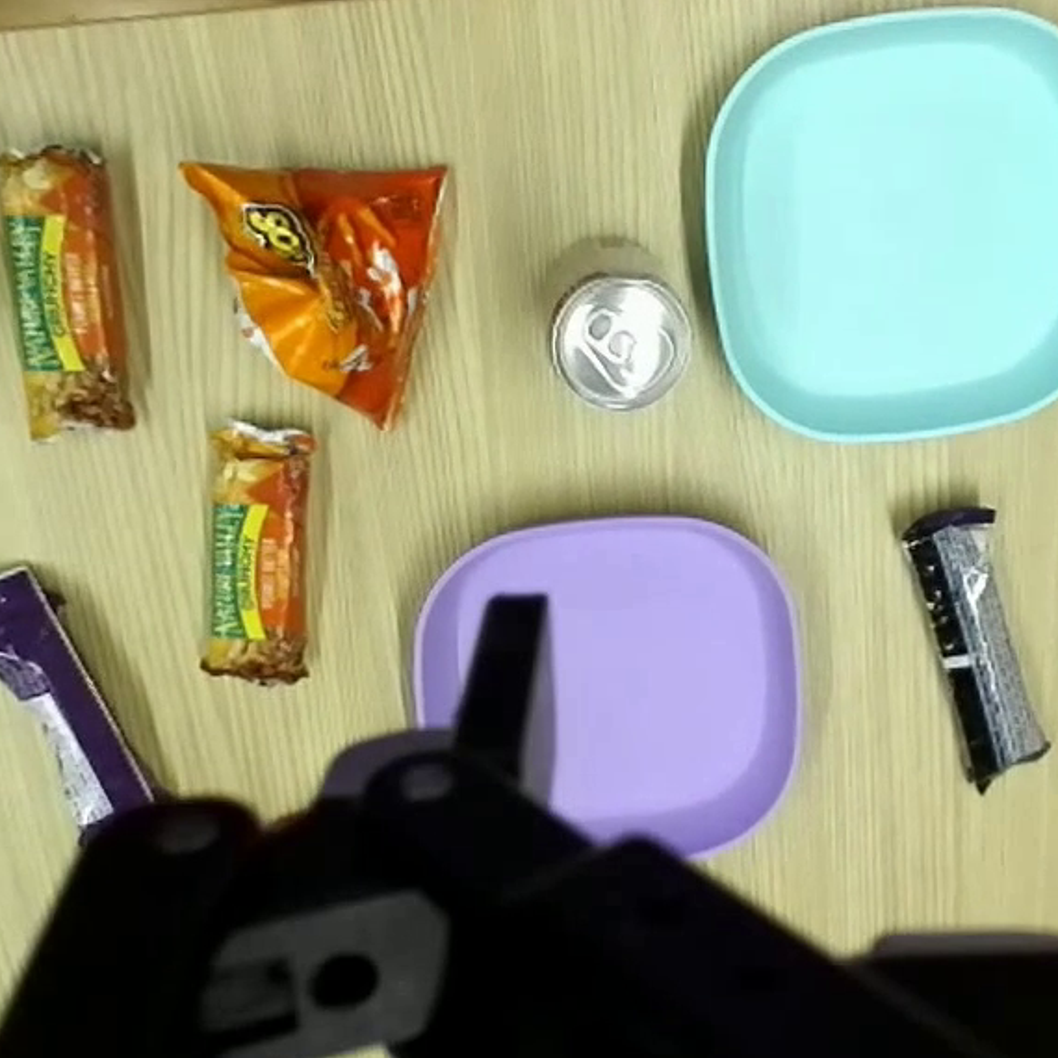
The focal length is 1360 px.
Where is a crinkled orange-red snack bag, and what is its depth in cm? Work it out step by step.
Position in the image: (325, 284)
Endpoints: (307, 387), (312, 168)
Apparent size = sqrt((312 - 307)^2 + (387 - 168)^2) = 219 px
Actual size: about 9.1 cm
Distance = focal length * actual size / apparent size = 1360 * 9.1 / 219 = 56.5 cm
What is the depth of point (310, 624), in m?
0.658
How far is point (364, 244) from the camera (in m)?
0.568
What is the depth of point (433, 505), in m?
0.648
